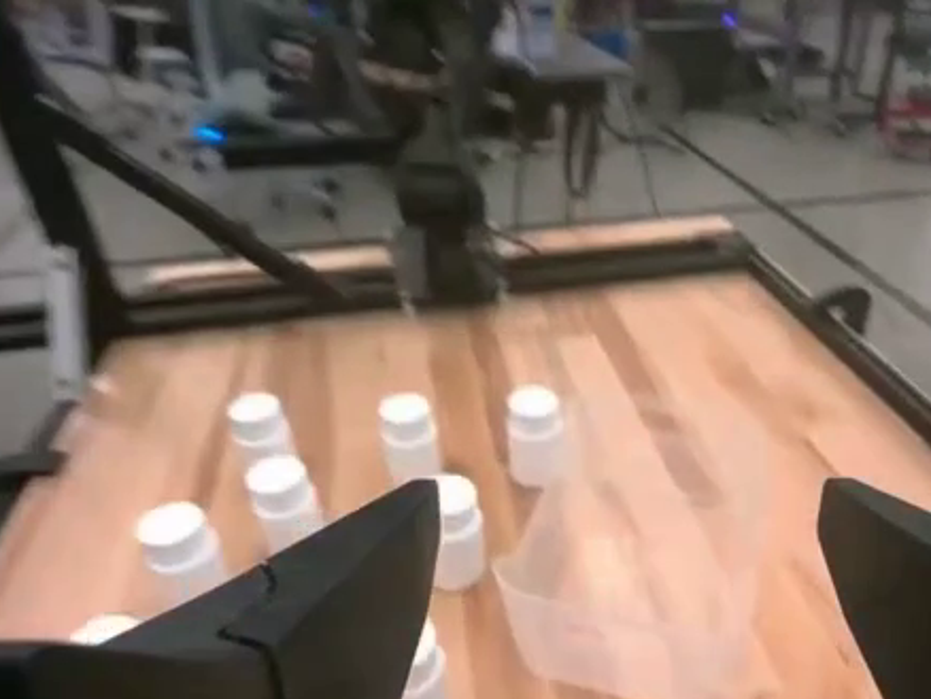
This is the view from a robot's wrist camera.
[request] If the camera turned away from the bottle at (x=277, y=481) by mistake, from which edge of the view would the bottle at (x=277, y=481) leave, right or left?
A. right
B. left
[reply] B
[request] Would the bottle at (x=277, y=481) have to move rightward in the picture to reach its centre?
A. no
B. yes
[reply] B
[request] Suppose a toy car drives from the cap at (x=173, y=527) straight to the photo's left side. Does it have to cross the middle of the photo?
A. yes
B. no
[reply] B
